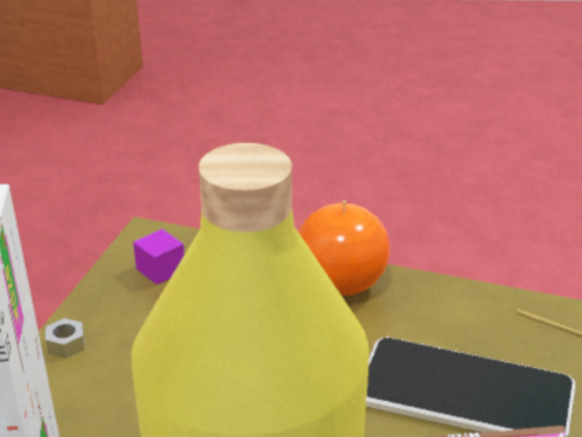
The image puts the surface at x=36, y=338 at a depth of 54.2 centimeters.
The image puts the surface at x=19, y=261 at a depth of 51.1 centimeters.
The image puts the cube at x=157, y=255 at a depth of 76.8 centimeters.
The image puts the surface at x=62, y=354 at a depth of 70.8 centimeters.
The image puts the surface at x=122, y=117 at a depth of 253.6 centimeters.
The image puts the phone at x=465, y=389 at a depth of 66.8 centimeters.
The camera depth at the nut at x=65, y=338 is 70.7 centimeters.
